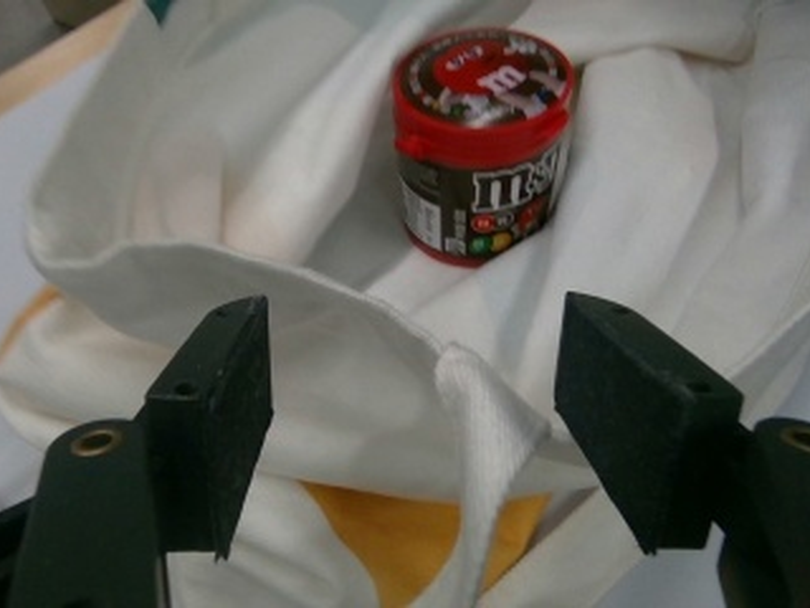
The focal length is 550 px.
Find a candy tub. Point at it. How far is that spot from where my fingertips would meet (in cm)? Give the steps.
Where the fingertips would meet: pixel (407, 340), depth ≈ 11.4 cm
Candy tub: pixel (482, 145), depth ≈ 18.4 cm
Ahead = object depth - fingertip depth = 18.4 - 11.4 = 7.0 cm
Right of the fingertips ≈ 3.1 cm
Down from the fingertips ≈ -6.1 cm
Distance = √(ahead² + right² + down²) = √(7.0² + 3.1² + (-6.1)²) = 9.8 cm
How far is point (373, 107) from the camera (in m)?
0.210
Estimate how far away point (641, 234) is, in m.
0.194
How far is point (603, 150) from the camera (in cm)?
20.9
